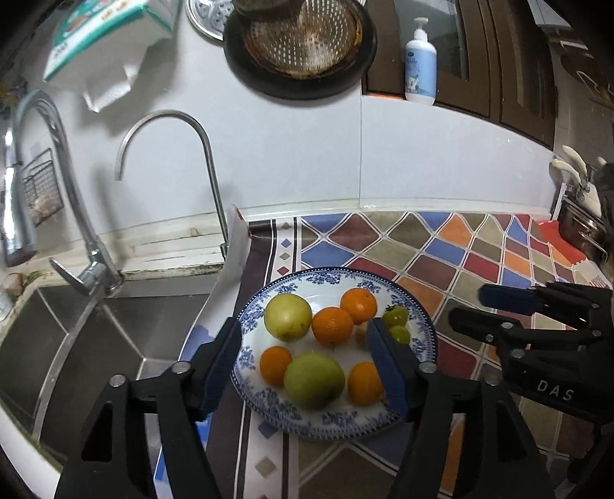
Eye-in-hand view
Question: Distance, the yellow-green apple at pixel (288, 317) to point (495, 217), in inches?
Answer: 20.0 inches

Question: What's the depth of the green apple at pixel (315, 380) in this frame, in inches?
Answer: 6.2 inches

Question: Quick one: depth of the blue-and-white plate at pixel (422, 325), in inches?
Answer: 9.0 inches

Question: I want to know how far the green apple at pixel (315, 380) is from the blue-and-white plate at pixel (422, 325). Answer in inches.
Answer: 5.5 inches

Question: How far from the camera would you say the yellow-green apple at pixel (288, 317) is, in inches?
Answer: 8.5 inches

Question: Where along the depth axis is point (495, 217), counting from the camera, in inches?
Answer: 15.8 inches

